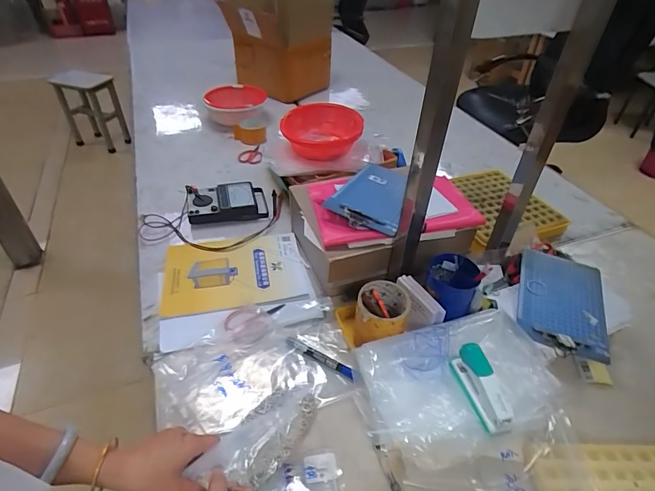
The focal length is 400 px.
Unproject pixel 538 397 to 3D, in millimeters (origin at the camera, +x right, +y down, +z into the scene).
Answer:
(298, 214, 559)

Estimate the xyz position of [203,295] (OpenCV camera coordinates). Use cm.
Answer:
(-24.7, 9.9, 79.0)

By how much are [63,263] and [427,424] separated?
202.1cm

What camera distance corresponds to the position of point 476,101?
243.1 centimetres

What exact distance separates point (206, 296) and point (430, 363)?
445mm

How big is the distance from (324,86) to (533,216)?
1.10 m

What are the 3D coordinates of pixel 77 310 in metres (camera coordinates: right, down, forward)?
(-1.154, 0.299, 1.828)

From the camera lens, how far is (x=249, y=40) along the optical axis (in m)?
1.63

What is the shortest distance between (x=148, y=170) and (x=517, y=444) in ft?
3.66

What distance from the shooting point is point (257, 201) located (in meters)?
1.03

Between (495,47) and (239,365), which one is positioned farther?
(495,47)

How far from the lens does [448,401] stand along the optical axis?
22.10 inches

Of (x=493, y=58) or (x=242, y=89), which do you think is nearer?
(x=242, y=89)

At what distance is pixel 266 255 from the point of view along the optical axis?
880 mm

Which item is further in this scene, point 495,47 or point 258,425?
point 495,47

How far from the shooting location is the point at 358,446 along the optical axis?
0.58 meters

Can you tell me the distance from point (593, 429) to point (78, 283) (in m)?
2.08

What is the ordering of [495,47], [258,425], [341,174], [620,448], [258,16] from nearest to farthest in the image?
1. [258,425]
2. [620,448]
3. [341,174]
4. [258,16]
5. [495,47]

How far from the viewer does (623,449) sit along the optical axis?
0.57 meters

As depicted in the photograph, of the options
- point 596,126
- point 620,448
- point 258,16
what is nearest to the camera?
point 620,448

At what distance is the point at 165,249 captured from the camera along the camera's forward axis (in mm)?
893

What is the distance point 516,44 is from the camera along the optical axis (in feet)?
6.88

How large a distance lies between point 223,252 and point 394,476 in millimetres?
565
